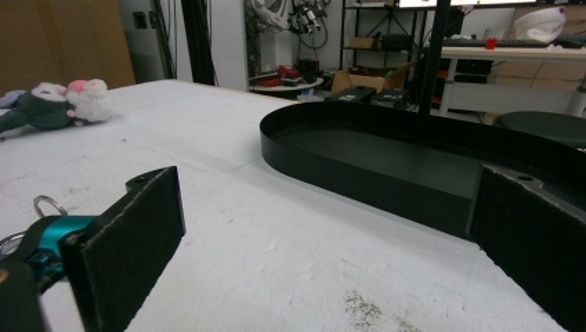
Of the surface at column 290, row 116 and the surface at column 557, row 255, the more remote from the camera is the surface at column 290, row 116.
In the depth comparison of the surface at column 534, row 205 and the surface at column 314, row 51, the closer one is the surface at column 534, row 205.
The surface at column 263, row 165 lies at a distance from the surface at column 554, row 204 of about 0.245 meters.
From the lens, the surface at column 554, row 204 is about 0.065 meters away.
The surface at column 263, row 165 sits 0.295 meters from the camera.
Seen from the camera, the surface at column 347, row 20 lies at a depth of 3.246 meters.
